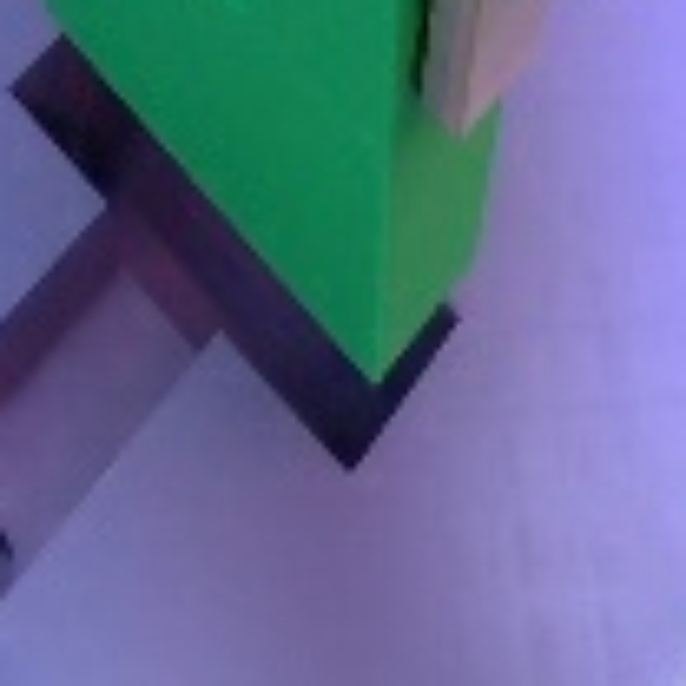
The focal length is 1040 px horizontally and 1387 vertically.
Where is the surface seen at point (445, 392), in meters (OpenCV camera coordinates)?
(0.020, 0.007, 0.206)

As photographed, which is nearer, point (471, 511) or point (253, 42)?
point (253, 42)

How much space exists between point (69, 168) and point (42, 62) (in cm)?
2.6

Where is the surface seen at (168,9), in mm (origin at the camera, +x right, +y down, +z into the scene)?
(-31, -44, 177)

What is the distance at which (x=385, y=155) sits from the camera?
0.487ft

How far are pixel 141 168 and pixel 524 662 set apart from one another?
13.6 centimetres

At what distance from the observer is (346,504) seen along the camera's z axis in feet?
0.648

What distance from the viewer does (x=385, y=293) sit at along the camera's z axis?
174 mm

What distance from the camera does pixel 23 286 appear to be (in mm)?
212

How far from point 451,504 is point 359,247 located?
0.157ft

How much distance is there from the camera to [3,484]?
0.219 m

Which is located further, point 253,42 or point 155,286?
point 155,286

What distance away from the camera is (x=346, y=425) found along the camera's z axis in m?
0.232

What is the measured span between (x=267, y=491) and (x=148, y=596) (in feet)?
0.085

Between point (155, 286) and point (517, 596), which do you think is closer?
point (517, 596)

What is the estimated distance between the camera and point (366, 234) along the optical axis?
16.5 centimetres

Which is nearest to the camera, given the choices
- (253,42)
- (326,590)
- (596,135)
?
(253,42)

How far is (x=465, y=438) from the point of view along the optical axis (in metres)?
0.202

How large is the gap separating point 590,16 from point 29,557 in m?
0.154

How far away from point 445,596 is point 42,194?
105mm

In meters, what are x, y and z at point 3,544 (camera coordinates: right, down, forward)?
(-0.072, 0.032, 0.222)

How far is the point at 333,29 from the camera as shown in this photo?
0.461ft

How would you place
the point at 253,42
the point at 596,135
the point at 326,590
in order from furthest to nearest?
the point at 596,135, the point at 326,590, the point at 253,42
